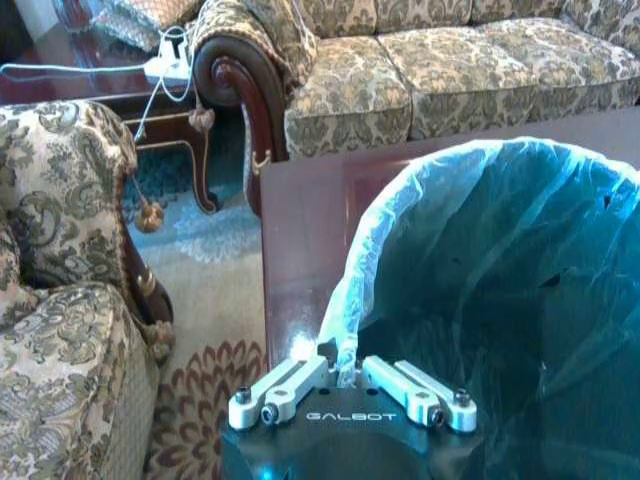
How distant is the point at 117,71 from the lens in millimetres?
1302

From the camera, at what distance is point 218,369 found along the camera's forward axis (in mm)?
1113

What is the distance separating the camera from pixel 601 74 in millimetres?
1348

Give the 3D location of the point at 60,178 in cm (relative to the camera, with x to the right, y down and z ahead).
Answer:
(-59.7, -10.7, 72.5)

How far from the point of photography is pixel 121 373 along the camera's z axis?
71.9 centimetres

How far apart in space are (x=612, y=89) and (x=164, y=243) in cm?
199.5

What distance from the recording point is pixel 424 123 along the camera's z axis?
131.1 cm

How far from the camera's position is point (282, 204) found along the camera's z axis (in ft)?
2.665

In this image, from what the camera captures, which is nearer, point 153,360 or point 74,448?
point 74,448

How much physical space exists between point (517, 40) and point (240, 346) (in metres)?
1.644

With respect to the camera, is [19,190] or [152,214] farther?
[152,214]

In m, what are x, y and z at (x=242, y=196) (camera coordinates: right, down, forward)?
(-0.399, -0.165, 1.571)

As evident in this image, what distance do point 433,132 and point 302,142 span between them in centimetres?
54.8

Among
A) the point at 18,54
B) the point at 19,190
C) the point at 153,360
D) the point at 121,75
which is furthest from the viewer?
the point at 18,54

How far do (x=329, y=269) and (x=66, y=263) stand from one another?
0.629m

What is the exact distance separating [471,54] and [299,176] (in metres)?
1.042

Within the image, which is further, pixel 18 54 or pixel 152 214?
pixel 18 54

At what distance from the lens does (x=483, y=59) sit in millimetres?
1410

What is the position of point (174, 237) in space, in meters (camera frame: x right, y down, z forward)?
(-0.680, -0.015, 1.459)

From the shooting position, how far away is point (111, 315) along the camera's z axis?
2.364 feet

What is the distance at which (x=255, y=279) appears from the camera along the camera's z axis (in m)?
1.324

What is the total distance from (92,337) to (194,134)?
781 mm

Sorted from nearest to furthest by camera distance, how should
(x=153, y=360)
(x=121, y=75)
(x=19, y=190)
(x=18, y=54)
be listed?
(x=19, y=190)
(x=153, y=360)
(x=121, y=75)
(x=18, y=54)
